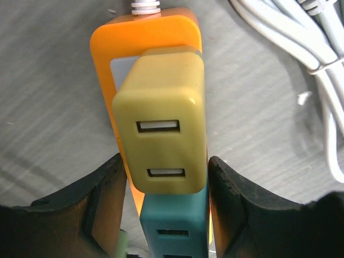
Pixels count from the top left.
I'm curious how long the yellow plug @ (159, 121) is.
2.2 in
Does the yellow plug @ (159, 121) stretch wider than 2.6 in? True or false?
false
The yellow plug @ (159, 121) is how far from the camera?
2.7 in
